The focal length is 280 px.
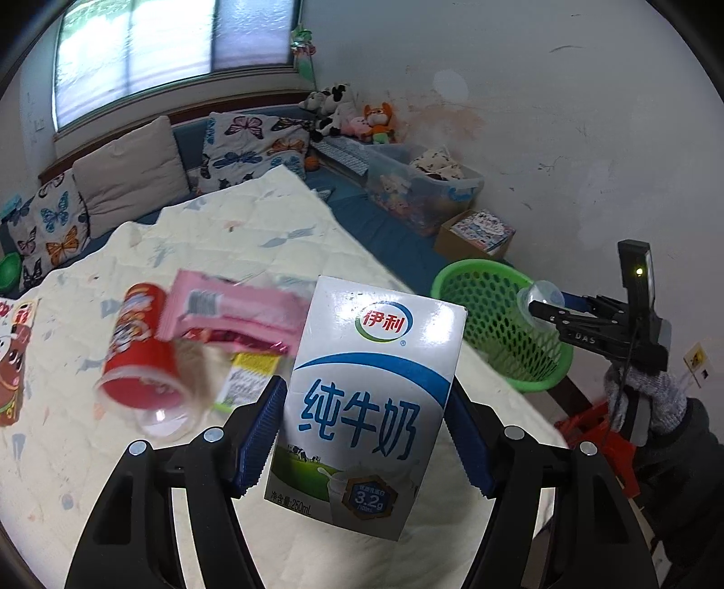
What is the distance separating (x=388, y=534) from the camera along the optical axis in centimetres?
8.2

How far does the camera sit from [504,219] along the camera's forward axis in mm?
958

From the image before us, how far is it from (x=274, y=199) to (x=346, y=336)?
1.490 feet

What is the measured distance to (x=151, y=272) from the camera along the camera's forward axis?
12.85 inches

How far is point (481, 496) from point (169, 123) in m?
1.692

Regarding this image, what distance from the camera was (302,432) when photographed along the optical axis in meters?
0.096

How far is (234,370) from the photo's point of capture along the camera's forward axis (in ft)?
0.638

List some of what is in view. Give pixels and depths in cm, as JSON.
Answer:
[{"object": "green basket", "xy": [498, 324], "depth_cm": 54.9}]

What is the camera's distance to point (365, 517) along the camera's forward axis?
85mm

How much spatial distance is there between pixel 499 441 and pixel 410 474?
0.037 m

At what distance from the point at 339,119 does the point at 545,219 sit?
116.9 cm

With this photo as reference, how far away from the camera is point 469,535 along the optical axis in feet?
0.539

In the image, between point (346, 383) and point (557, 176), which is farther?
point (557, 176)

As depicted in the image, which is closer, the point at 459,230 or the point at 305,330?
the point at 305,330

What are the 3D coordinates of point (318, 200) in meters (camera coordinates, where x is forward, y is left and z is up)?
(0.474, 0.077, 0.194)

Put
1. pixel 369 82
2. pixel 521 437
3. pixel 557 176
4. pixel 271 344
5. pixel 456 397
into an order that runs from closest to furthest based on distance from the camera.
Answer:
pixel 521 437 < pixel 456 397 < pixel 271 344 < pixel 557 176 < pixel 369 82

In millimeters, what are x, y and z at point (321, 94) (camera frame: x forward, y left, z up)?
(1300, 235, 1278)

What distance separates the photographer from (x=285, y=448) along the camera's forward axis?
0.095m
